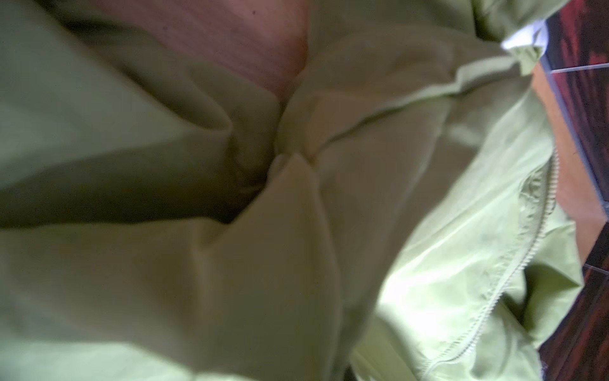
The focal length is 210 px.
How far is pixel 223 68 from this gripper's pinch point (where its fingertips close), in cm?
11.9

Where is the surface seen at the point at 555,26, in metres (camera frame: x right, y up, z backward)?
(0.252, 0.163, -0.222)

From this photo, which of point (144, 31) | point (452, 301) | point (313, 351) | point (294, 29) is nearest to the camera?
point (313, 351)

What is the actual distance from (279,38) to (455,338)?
0.770 feet

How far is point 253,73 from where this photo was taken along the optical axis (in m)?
0.114

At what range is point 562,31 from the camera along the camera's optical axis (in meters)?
0.222

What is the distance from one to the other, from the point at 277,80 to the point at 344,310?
0.113 m

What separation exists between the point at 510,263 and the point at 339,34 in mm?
187

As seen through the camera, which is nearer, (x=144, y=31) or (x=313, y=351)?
(x=313, y=351)

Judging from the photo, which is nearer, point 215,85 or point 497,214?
point 215,85

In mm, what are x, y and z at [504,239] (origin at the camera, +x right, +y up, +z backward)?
(131, -29, -146)

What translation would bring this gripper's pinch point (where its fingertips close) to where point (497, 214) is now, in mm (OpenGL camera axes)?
(114, 39, -38)

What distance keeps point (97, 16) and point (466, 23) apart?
7.84 inches

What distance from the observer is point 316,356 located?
0.220 ft

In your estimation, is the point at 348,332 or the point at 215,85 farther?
the point at 215,85

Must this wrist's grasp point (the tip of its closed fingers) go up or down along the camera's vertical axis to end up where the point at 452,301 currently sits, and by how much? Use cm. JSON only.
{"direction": "down", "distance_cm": 2.1}

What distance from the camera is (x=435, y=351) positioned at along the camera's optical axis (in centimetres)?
17.4

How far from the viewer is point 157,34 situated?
94 millimetres

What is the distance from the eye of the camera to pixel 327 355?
2.65 inches

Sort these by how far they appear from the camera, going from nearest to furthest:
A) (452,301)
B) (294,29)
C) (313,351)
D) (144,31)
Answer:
(313,351) → (144,31) → (294,29) → (452,301)

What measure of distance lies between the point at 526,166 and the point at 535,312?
0.659 ft

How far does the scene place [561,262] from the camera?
21.9cm

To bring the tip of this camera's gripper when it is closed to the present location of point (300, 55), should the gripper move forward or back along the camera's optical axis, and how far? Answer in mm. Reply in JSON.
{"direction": "forward", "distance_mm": 27}

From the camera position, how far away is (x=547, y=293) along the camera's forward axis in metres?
0.219

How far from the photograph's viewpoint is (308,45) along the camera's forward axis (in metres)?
0.121

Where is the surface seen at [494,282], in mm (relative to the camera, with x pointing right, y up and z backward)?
(134, -61, -158)
